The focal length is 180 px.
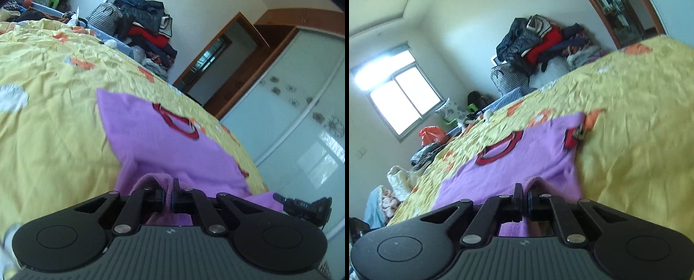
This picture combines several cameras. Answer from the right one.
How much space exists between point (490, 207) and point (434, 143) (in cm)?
164.0

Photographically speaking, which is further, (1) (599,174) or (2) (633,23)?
(2) (633,23)

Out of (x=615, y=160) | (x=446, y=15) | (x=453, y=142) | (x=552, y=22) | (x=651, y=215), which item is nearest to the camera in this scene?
(x=651, y=215)

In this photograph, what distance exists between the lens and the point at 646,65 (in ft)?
1.105

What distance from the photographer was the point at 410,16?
213.9 cm

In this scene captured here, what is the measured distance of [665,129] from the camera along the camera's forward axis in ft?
0.589

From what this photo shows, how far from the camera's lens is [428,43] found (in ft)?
9.326

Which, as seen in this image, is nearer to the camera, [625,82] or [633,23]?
[625,82]

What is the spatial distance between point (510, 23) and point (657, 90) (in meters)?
2.561

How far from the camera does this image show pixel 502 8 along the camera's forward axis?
6.788 feet

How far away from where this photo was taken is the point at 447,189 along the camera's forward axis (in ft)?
1.654

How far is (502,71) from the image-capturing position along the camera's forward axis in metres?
1.999

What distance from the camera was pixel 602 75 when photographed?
1.535ft

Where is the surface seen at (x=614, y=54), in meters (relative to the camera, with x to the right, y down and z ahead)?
(0.357, -0.336, 0.564)

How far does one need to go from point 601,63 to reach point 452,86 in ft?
9.965

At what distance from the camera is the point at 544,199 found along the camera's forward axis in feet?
0.316

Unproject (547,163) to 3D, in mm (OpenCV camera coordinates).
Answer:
(43, 39, 297)

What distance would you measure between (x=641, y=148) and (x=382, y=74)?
127.50 inches

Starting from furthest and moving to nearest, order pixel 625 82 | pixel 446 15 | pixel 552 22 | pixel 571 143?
pixel 446 15 > pixel 552 22 > pixel 625 82 > pixel 571 143

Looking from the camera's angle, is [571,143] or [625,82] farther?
[625,82]

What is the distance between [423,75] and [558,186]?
3.221 m

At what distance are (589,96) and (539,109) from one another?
7.94 inches

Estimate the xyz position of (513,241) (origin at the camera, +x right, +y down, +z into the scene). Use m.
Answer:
(-0.003, 0.035, 0.055)
